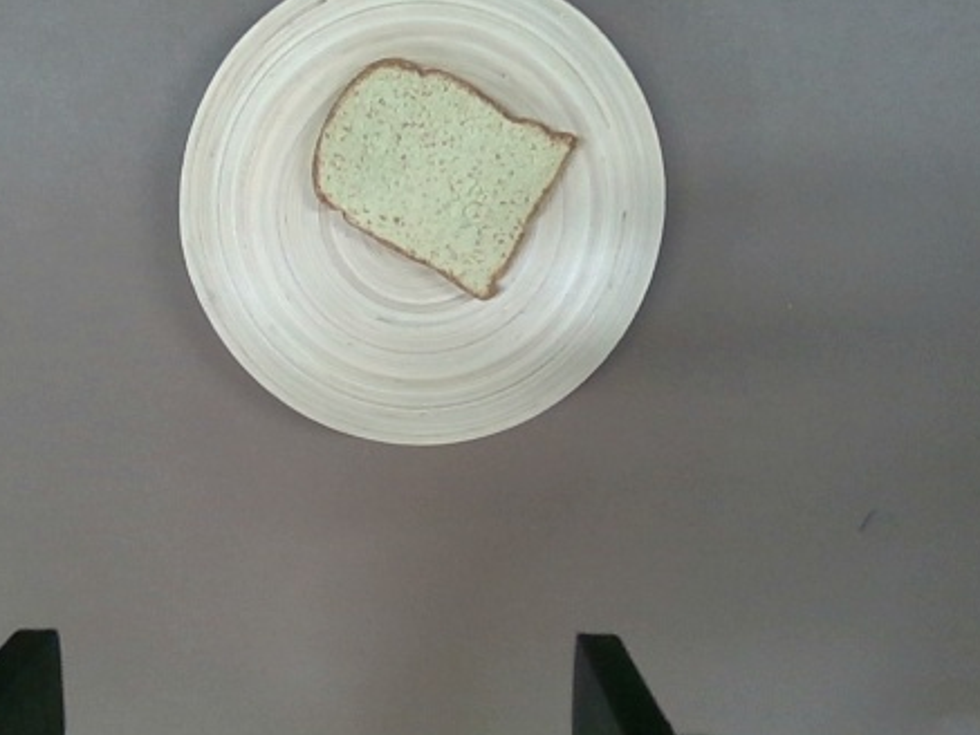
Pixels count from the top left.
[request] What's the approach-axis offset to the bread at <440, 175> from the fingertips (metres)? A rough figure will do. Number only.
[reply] 0.40
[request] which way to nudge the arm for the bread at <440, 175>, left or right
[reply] right
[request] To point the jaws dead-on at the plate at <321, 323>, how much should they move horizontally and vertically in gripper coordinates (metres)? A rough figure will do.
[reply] 0.02 to the left; 0.05 up
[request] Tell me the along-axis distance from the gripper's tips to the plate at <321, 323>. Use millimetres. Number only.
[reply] 425
